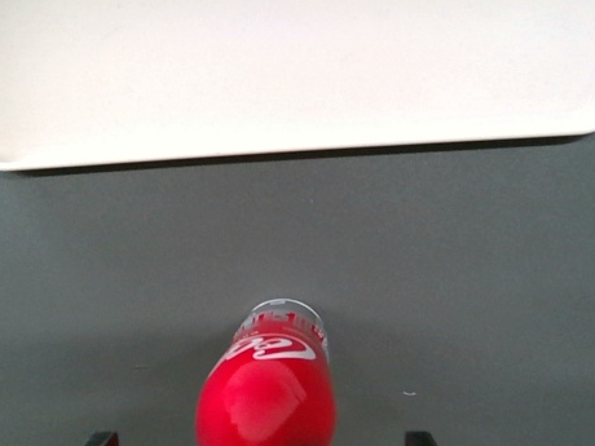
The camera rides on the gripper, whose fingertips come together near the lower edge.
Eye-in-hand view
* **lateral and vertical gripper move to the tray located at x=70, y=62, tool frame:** Left 11.2 cm, up 15.3 cm.
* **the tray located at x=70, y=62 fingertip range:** 23.6 cm.
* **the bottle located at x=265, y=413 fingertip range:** 0.9 cm.
